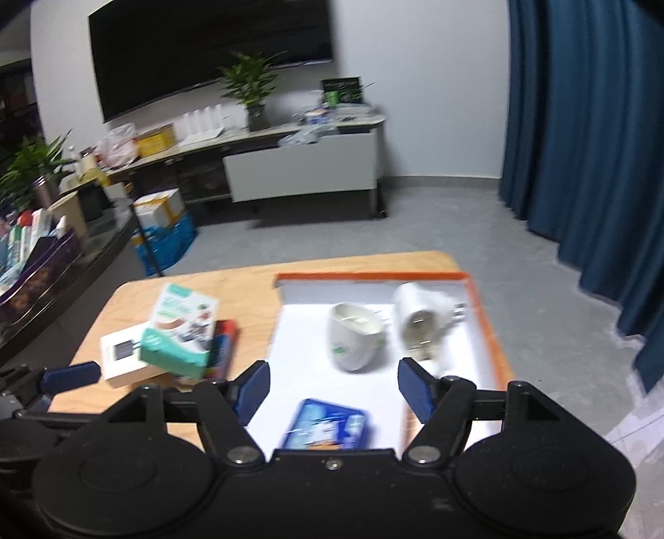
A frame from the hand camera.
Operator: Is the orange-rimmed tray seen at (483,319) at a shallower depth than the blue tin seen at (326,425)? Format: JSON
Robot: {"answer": false}
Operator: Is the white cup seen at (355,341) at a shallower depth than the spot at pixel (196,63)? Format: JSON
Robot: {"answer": true}
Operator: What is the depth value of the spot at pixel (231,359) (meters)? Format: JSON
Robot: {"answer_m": 0.328}
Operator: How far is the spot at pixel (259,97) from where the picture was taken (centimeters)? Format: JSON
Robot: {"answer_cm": 114.0}
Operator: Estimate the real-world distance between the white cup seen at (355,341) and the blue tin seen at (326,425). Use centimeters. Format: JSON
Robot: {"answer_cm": 7.9}
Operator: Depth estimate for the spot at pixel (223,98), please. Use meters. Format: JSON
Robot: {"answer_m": 1.289}
